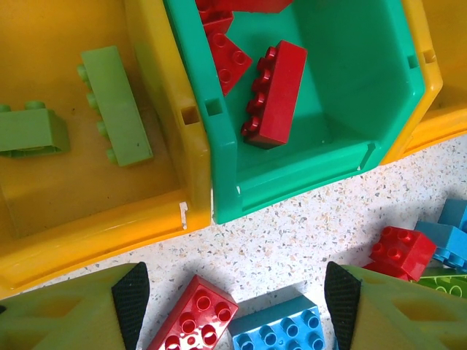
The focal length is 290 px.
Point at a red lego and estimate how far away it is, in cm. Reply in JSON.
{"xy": [266, 130], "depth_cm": 17.2}
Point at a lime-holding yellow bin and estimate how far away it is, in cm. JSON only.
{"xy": [75, 209], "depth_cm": 17.4}
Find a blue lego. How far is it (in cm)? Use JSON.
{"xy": [449, 240], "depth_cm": 21.4}
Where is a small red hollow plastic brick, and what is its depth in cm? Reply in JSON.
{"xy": [232, 62], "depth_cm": 17.9}
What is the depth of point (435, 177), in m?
0.25
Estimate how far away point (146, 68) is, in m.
0.15
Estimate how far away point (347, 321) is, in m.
0.08
